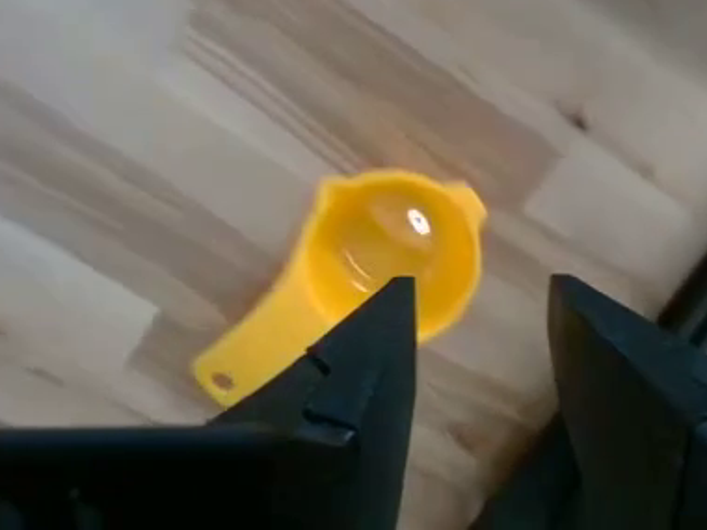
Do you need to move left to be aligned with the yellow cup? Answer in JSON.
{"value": true}

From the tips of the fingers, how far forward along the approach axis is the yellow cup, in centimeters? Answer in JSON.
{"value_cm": 13.5}

